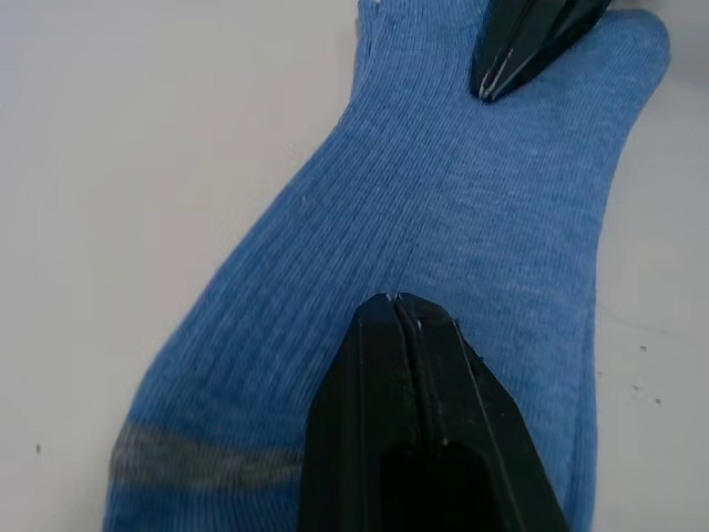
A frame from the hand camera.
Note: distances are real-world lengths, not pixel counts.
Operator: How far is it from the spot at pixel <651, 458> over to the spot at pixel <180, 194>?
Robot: approximately 12.8 centimetres
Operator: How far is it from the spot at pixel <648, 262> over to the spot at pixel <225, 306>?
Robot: approximately 10.1 centimetres
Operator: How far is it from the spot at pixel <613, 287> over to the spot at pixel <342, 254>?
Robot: approximately 6.5 centimetres
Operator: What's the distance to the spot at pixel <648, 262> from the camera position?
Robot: approximately 10.8 centimetres
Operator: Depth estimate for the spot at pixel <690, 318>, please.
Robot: approximately 10.1 centimetres
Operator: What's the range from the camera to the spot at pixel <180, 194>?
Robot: approximately 12.4 centimetres
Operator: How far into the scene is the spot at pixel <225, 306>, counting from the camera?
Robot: approximately 8.9 centimetres
